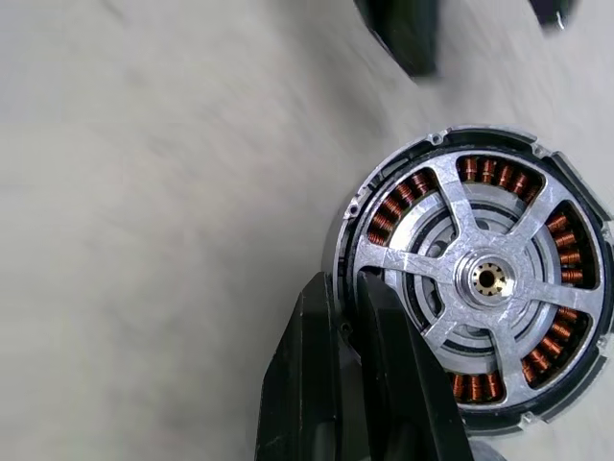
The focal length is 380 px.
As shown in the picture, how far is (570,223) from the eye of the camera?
4.10 inches

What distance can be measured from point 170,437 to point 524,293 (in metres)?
0.097

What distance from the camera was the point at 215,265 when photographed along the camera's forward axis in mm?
107

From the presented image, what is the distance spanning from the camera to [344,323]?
0.101m

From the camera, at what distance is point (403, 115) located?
14.4 centimetres

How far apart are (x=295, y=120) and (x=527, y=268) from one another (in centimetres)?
8.1

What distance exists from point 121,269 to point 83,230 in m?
0.013

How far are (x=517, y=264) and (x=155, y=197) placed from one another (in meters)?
0.097

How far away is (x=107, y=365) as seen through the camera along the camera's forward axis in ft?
0.302

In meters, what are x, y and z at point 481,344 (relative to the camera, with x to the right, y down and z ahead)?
(0.046, 0.030, 0.098)

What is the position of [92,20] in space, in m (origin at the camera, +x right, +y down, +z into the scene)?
(-0.057, -0.057, 0.104)

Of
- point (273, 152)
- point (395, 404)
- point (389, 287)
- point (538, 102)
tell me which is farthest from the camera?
point (538, 102)

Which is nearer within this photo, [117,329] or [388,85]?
[117,329]

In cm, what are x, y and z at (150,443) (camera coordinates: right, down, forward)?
(-3.7, 5.2, 9.2)

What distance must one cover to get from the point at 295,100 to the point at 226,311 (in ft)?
0.233

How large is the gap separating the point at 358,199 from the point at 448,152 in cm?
2.8

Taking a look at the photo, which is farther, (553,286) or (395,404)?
(553,286)

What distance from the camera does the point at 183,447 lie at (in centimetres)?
9.4

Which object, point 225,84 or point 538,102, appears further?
point 538,102

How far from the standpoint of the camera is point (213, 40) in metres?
0.117

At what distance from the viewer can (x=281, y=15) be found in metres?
0.128

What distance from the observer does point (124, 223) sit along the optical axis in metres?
0.100

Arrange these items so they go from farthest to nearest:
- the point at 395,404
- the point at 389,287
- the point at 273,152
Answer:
the point at 273,152 → the point at 389,287 → the point at 395,404
